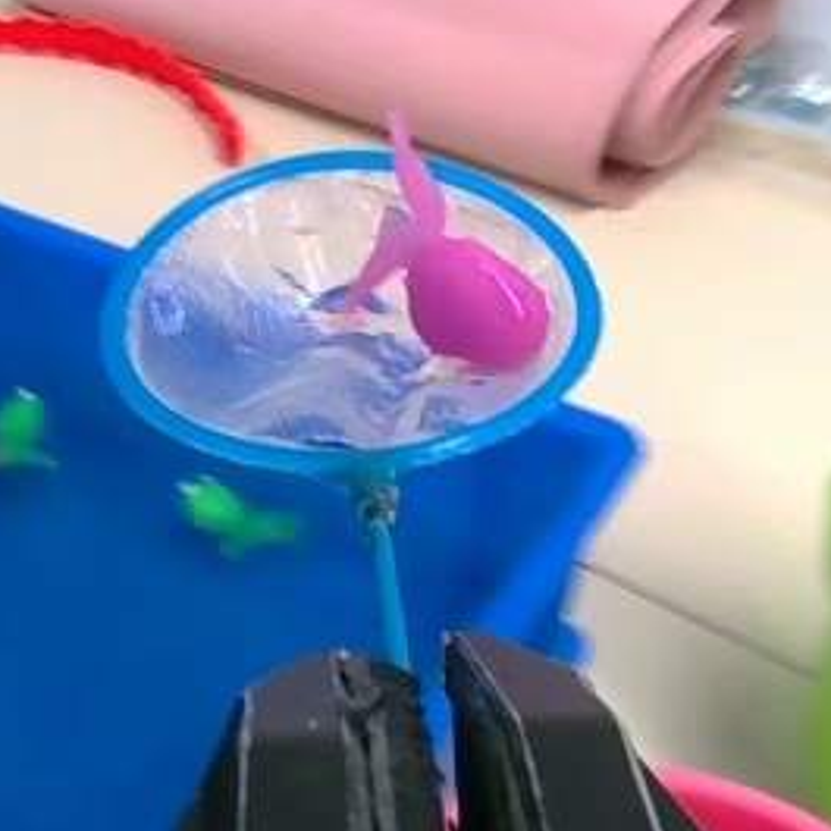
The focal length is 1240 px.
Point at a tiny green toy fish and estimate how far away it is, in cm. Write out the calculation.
Pixel: (214, 509)
Edges: (180, 500), (283, 545)
Size in pixels = √((283 - 180)² + (545 - 500)²) = 112 px
True size ≈ 3.4 cm
Depth = focal length · true size / size in pixels = 1240 · 3.4 / 112 = 37.6 cm
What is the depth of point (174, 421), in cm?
18.6
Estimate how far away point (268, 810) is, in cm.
6.7
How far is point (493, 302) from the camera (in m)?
0.188
